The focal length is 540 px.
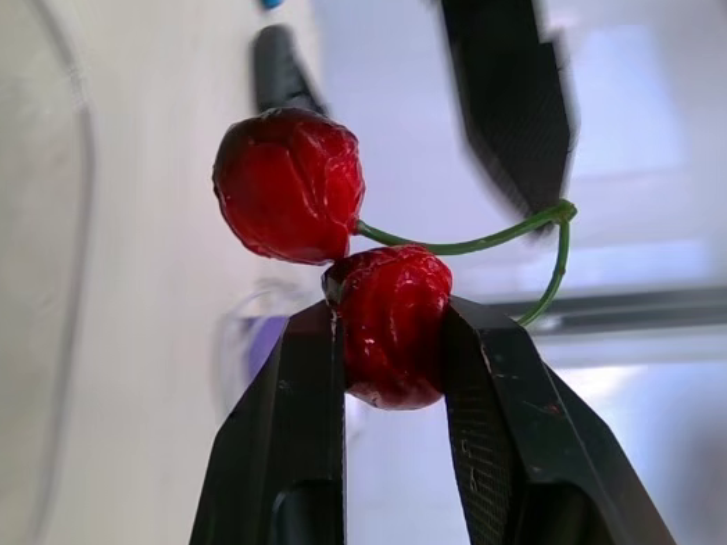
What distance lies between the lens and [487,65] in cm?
12.9

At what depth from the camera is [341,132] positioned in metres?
0.100

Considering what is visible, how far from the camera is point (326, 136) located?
0.097 m

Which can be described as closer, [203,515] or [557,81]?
[203,515]

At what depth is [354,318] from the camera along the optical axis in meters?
0.090

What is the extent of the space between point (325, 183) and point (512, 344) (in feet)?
0.136

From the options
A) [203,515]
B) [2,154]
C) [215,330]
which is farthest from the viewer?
[215,330]

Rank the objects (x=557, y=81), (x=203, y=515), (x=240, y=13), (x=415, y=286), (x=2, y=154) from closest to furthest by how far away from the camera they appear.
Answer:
(x=203, y=515), (x=415, y=286), (x=557, y=81), (x=2, y=154), (x=240, y=13)

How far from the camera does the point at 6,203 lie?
0.196m

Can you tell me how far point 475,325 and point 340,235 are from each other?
31 millimetres

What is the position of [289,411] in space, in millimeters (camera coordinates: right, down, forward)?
(-9, 17, 65)

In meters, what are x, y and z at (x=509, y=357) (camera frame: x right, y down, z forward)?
(0.019, 0.011, 0.073)

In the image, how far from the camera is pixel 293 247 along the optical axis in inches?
3.86

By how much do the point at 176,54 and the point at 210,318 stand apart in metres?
0.175

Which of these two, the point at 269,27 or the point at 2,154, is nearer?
the point at 2,154

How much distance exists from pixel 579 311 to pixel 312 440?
2.637ft

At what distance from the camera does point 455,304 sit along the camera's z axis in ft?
0.305

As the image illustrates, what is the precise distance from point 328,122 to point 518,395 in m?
0.059

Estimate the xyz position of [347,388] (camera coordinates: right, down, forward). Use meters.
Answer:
(-0.003, 0.020, 0.094)

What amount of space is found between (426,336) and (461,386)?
0.042 ft

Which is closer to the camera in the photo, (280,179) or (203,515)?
(203,515)

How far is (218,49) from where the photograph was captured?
423 mm

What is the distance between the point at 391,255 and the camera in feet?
0.312
